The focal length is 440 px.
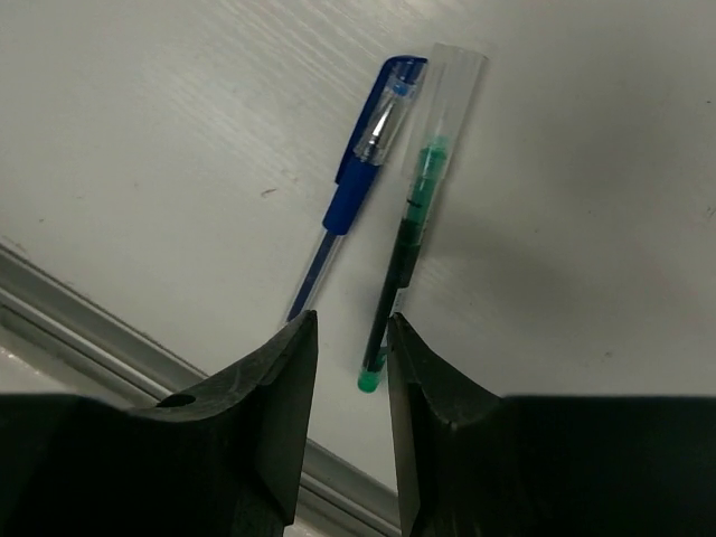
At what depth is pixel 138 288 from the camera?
20.6cm

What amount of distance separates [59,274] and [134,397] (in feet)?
0.265

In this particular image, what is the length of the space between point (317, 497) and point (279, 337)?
183mm

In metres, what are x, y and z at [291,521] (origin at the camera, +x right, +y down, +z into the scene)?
(-0.018, 0.060, 0.101)

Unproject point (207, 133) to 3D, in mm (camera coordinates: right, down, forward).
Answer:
(-59, -49, 161)

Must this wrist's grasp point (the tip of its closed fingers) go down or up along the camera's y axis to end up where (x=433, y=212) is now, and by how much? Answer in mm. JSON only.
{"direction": "up", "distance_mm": 38}

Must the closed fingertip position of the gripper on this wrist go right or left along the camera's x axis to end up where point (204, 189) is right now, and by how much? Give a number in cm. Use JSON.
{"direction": "left", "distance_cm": 5.9}

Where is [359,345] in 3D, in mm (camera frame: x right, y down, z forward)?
(-4, 35, 192)

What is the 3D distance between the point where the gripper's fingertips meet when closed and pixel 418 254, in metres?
0.038

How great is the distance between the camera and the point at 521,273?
161mm

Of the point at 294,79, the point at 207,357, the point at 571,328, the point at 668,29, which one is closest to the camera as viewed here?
the point at 668,29

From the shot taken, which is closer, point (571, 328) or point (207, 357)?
point (571, 328)

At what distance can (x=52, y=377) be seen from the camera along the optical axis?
24.5 centimetres

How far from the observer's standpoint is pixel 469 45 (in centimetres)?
13.0

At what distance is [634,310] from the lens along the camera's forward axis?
15.8 cm

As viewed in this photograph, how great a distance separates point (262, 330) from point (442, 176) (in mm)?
108

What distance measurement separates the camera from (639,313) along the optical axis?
0.158m

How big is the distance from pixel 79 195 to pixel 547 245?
0.191m

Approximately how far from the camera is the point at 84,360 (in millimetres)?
241

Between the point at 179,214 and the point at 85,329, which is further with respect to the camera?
the point at 85,329

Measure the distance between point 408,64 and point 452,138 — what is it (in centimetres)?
2.7

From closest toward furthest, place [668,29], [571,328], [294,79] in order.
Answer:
1. [668,29]
2. [294,79]
3. [571,328]

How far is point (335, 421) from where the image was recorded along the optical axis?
0.720 feet

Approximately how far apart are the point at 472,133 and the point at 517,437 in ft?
0.411

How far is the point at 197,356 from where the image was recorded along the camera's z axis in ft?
0.717

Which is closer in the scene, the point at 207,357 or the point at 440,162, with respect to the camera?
the point at 440,162

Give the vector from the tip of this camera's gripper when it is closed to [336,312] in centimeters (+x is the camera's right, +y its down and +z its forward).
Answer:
(-0.8, 0.1, 3.8)
